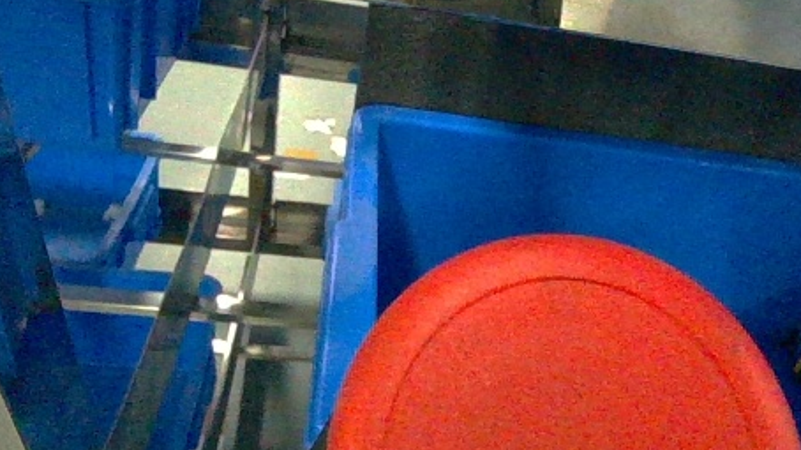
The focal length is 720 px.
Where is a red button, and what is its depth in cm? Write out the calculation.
Pixel: (565, 410)
Edge pixels: (337, 401), (786, 401)
Size in pixels = 786 - 337 = 449 px
Physical size: about 3.9 cm
Distance from the camera = focal length * physical size / size in pixels = 720 * 3.9 / 449 = 6.3 cm
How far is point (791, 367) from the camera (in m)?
0.604
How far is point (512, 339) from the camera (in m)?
0.065
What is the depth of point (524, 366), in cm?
6.5
